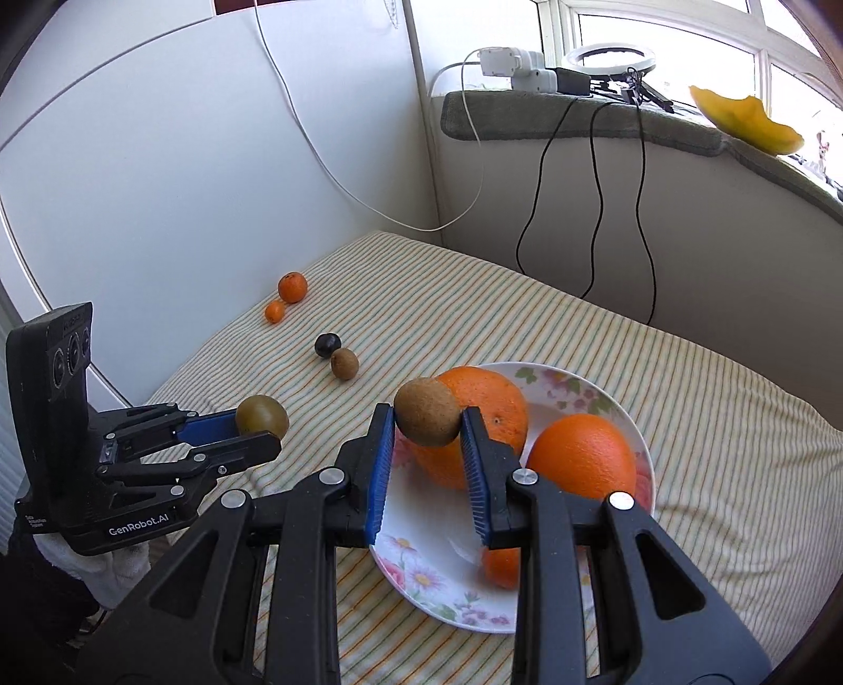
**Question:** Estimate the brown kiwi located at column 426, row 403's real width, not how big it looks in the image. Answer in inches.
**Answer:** Something like 1.0in.

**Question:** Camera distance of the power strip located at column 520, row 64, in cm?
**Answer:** The power strip located at column 520, row 64 sits about 31.7cm away.

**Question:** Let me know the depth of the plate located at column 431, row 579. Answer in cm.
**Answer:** Roughly 13.7cm from the viewpoint.

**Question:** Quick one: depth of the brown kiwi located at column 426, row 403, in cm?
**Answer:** About 11.5cm.

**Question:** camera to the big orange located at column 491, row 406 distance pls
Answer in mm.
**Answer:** Around 166mm.

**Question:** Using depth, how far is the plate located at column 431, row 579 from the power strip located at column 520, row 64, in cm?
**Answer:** Looks like 54.8cm.

